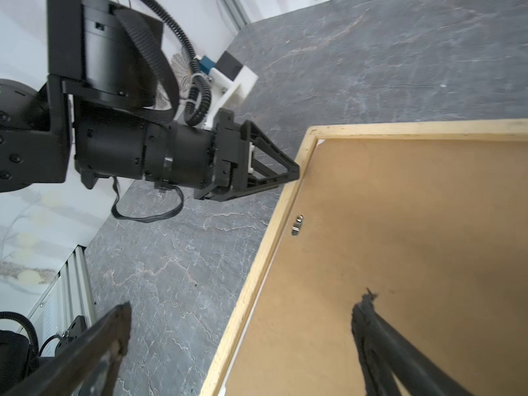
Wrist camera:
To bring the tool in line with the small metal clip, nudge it right.
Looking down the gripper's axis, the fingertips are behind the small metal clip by 0.14 meters.
